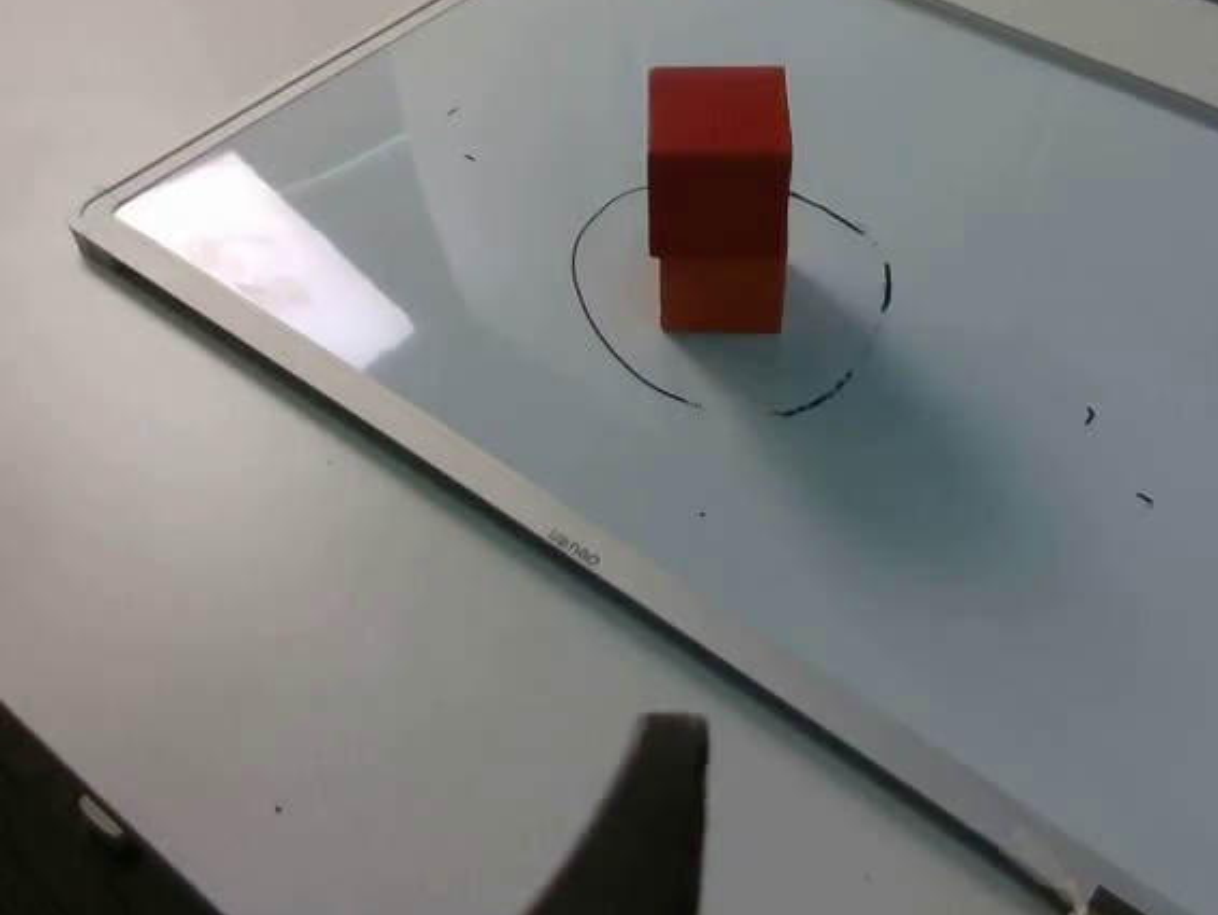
What would you say the width of the red cube located at <719, 166> is in inches? Use a full sentence.

The breadth of the red cube located at <719, 166> is about 1.9 in.

Which sits closer to the camera, the red cube located at <719, 166> or the hand-drawn black circle located at <853, 227>, in this frame? Use a full sentence.

Of the red cube located at <719, 166> and the hand-drawn black circle located at <853, 227>, the shallower in depth is the red cube.

Can u tell how long the red cube located at <719, 166> is
Report lengths in inches. Use a full sentence.

The true length of the red cube located at <719, 166>, not its pixel size, is 4.0 in.

Give me the direct distance from the hand-drawn black circle located at <853, 227> to the drawn circle located at <786, 375>. Report lengths in inches. Use a full sentence.

The distance from the hand-drawn black circle located at <853, 227> to the drawn circle located at <786, 375> is 3.8 in.

what depth is the drawn circle located at <786, 375> at
Report lengths in inches. Use a full sentence.

From the viewpoint of this photo, the drawn circle located at <786, 375> is 20.2 in away.

